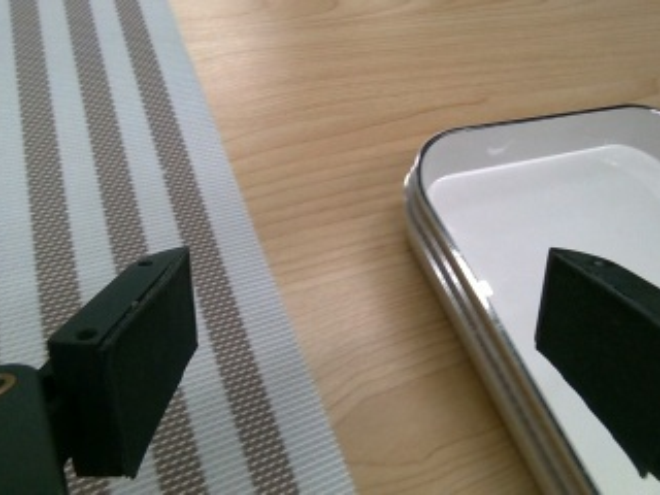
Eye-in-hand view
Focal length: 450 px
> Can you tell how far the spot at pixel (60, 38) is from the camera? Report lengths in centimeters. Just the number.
19.9
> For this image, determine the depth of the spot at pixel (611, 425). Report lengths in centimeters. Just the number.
7.6
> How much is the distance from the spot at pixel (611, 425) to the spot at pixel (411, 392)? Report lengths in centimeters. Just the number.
7.2
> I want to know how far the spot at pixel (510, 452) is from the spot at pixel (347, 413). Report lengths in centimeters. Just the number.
5.3
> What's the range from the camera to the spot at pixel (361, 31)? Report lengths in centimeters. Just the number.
24.8
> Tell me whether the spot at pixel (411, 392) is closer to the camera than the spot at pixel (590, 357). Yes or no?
no
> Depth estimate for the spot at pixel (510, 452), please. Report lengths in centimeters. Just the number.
13.9
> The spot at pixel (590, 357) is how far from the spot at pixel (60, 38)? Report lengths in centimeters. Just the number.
23.5
